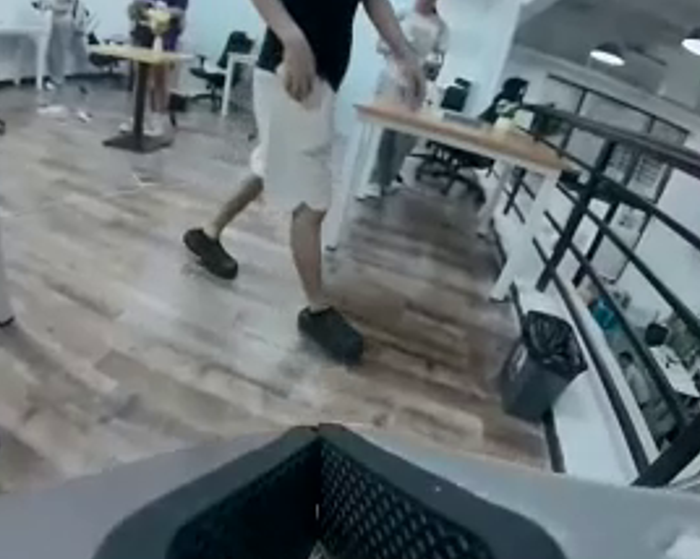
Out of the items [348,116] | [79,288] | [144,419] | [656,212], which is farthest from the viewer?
[348,116]

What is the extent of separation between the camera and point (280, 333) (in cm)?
139.6

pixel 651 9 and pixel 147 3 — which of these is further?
pixel 651 9

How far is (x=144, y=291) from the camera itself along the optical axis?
4.503 feet

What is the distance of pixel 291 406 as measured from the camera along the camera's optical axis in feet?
3.750

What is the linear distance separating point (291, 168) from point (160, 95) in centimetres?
260.3

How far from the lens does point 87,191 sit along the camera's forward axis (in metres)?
1.868

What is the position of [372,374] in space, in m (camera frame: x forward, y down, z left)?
(1.342, 0.325, -0.077)

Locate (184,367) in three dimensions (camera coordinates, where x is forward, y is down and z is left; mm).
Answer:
(1143, 276, 500)

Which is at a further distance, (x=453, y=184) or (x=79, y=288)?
(x=453, y=184)

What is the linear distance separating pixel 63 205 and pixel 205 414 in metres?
1.449

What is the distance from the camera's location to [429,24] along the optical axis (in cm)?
229.7

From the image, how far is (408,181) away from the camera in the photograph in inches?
140.27

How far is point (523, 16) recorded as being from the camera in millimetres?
4001

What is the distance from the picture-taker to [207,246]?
1564 mm

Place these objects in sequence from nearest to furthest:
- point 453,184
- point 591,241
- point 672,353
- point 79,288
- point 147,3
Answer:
point 79,288 < point 147,3 < point 453,184 < point 672,353 < point 591,241

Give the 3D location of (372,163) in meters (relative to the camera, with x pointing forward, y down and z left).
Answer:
(2.671, -0.809, -0.162)

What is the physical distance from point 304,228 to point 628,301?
767.7cm

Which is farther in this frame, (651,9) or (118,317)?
(651,9)

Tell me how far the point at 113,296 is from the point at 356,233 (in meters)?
1.369

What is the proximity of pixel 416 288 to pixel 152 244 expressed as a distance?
1246mm

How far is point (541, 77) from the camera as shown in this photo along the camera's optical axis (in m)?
6.070

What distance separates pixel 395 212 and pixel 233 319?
1.671 metres
